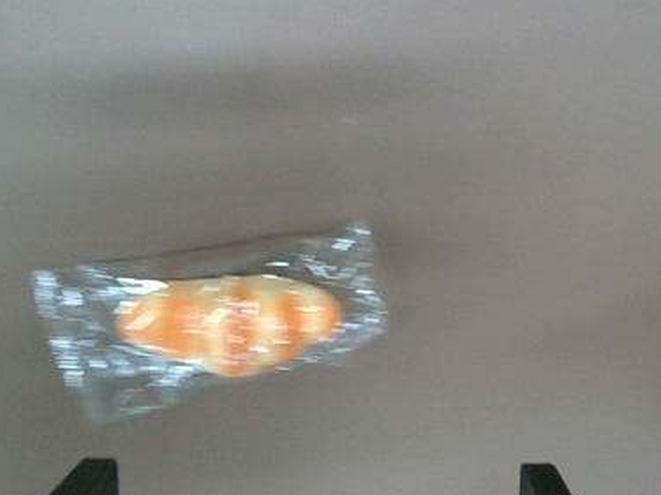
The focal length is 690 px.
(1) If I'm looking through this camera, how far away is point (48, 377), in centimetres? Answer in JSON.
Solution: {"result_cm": 45.2}
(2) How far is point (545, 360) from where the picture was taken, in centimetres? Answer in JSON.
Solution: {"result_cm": 50.6}
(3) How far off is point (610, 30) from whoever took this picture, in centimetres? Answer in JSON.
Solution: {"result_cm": 42.4}
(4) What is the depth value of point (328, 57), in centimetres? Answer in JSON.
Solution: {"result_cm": 40.7}
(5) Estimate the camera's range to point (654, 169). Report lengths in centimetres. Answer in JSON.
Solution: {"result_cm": 46.3}
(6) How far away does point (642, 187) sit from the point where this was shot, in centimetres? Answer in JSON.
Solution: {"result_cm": 46.7}
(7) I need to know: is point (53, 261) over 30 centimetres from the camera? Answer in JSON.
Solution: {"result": true}
